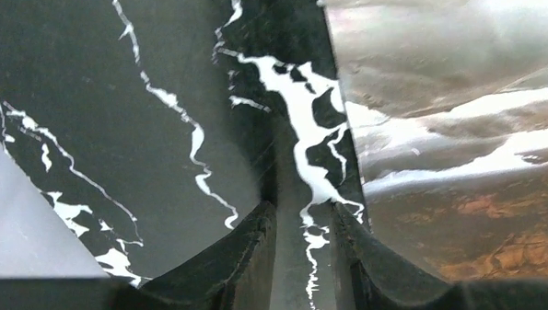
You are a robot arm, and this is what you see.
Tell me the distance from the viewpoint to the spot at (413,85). 4.3 inches
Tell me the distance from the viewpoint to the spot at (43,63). 4.3 inches
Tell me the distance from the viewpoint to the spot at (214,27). 4.0 inches
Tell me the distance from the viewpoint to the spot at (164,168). 5.3 inches
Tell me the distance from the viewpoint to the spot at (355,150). 5.0 inches
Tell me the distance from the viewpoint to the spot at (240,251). 3.7 inches
